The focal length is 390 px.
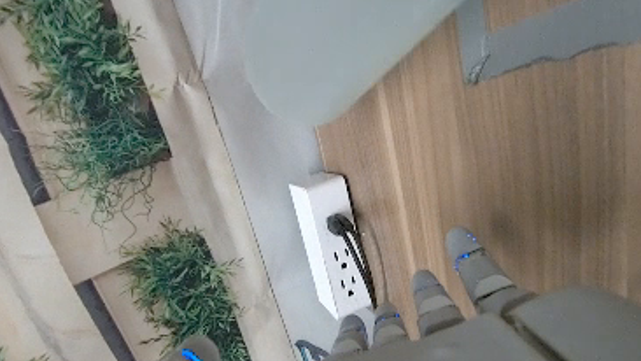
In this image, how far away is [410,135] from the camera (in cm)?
27.7

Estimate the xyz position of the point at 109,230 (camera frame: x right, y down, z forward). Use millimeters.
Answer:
(-211, 48, 392)

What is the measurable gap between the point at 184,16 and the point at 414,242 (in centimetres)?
30.5

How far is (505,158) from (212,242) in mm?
324

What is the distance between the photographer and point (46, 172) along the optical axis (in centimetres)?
37.6

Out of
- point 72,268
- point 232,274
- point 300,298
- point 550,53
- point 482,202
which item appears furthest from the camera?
point 300,298

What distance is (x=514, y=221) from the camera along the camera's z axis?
0.666ft

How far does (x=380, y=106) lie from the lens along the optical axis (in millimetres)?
307

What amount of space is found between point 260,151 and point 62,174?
0.190 m

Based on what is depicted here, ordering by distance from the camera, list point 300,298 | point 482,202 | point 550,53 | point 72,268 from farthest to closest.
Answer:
point 300,298
point 72,268
point 482,202
point 550,53

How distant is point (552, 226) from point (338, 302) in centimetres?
27.4

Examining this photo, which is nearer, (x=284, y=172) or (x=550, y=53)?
(x=550, y=53)

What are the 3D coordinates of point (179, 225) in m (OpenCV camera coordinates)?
(-0.150, 0.046, 0.417)

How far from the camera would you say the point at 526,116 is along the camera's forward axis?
0.183 meters

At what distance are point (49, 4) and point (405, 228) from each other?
36.3cm

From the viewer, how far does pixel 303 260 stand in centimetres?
47.7

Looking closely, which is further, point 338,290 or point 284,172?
point 284,172

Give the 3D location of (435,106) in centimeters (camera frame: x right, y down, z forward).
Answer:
(7.0, -4.0, 24.4)

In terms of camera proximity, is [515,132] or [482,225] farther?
[482,225]

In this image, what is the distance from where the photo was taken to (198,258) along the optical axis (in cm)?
42.5

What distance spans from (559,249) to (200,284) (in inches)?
14.16

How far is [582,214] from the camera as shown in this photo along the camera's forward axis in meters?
0.164

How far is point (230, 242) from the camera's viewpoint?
439 millimetres
